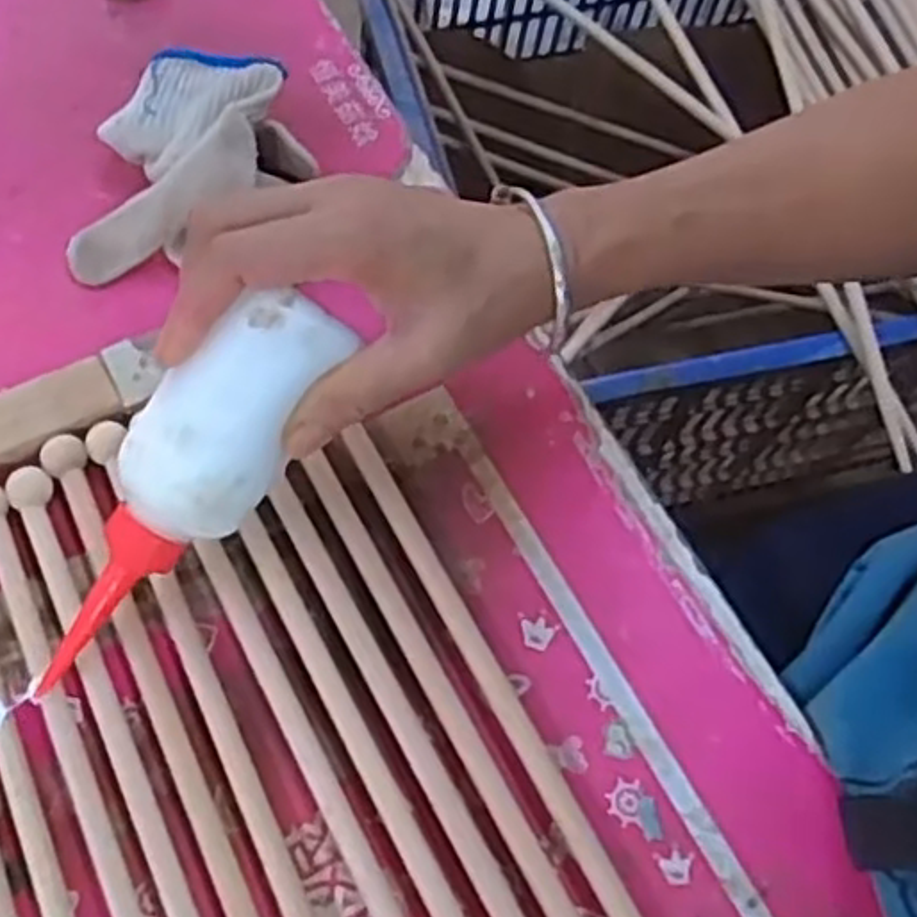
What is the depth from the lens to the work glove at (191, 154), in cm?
52.2
